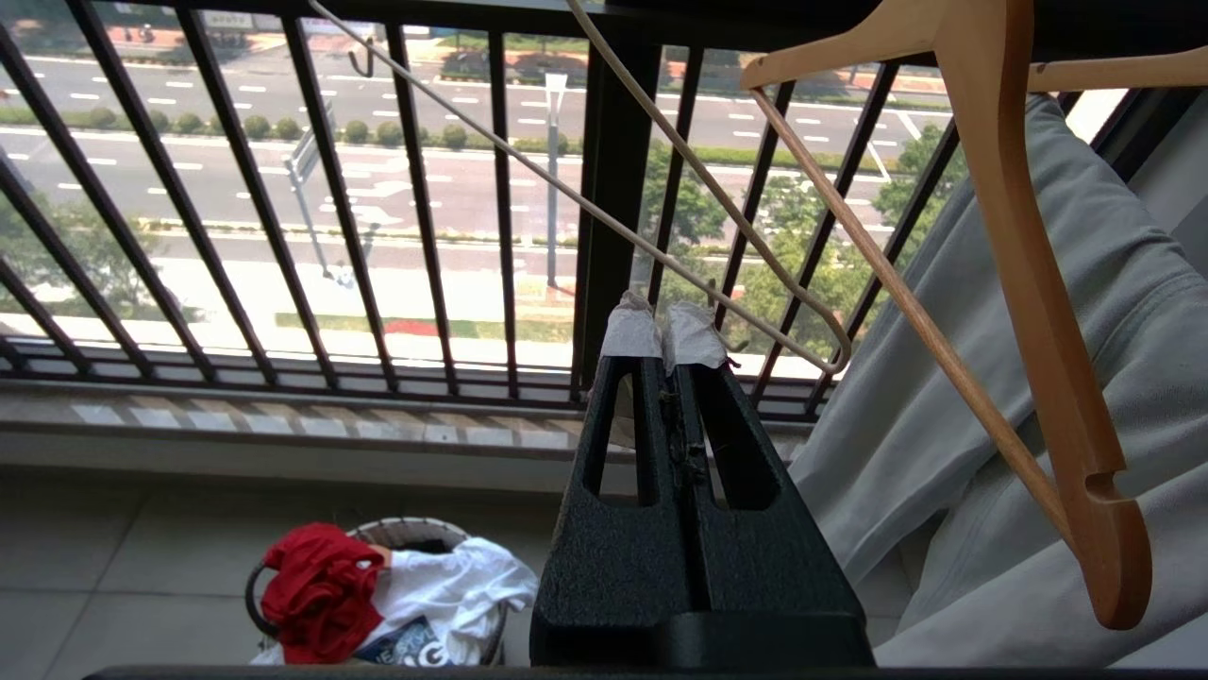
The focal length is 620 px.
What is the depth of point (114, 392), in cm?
129.6
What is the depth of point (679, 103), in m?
0.833
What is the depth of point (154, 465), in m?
1.374
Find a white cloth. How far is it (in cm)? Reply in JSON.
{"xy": [442, 591], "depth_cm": 100.0}
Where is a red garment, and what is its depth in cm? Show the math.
Location: (316, 605)
Edge pixels: (265, 592), (372, 595)
Span in pixels = √((372 − 265)² + (595 − 592)²) = 107 px
True span ≈ 15.8 cm
Distance = focal length × true span / span in pixels = 620 × 15.8 / 107 = 91.6 cm
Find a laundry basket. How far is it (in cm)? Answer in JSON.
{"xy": [426, 535], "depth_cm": 111.2}
